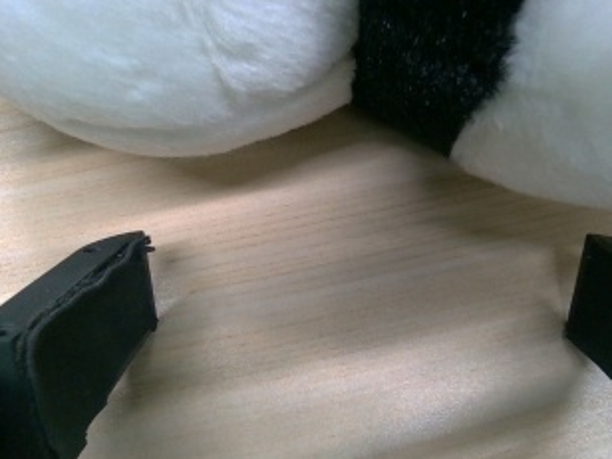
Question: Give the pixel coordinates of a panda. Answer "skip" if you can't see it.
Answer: (201, 72)

